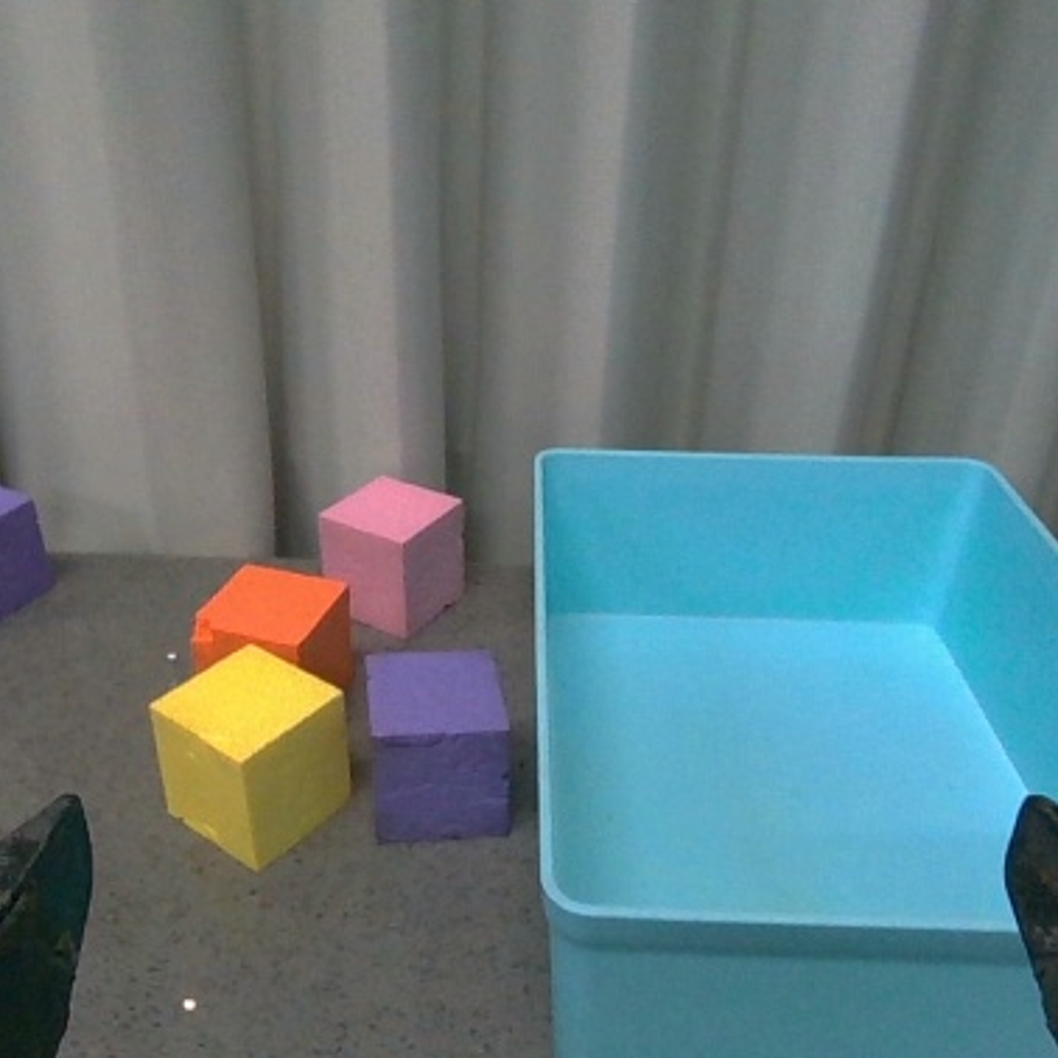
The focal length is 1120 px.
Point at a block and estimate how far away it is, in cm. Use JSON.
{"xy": [250, 737], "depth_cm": 45.5}
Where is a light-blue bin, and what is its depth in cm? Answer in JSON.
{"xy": [821, 661], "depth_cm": 60.7}
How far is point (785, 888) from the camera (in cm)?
46.3
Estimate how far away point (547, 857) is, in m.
0.34
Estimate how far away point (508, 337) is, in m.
0.68
